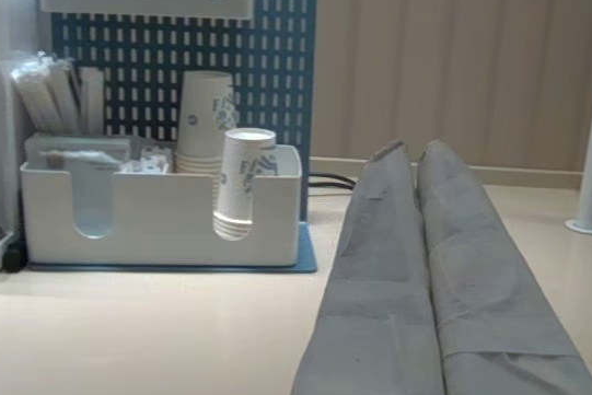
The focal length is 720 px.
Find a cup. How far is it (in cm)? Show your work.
Location: (208, 94)
Edges: (178, 119), (236, 125)
Span in the image = sqrt((236 - 178)^2 + (125 - 119)^2) = 58 px
Actual span ≈ 6.3 cm
Depth = focal length * actual span / span in the image = 720 * 6.3 / 58 = 78.2 cm
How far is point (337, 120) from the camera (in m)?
1.130
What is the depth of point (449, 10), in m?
1.085
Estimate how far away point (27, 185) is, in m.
0.703
